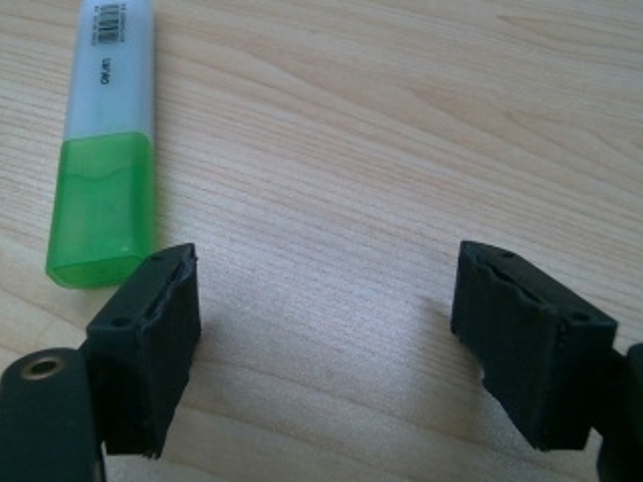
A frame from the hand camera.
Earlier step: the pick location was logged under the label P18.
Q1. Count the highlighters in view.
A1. There is one highlighter.

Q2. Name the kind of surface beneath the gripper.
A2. It is a light surface with a wood-grain pattern.

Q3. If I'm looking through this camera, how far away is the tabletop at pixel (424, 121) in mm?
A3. 147 mm

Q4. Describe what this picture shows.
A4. A highlighter with a translucent green cap and a pale barrel lies on a light wood-grain surface, to the upper left of a gripper's two open black jaws.

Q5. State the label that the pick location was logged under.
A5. P18

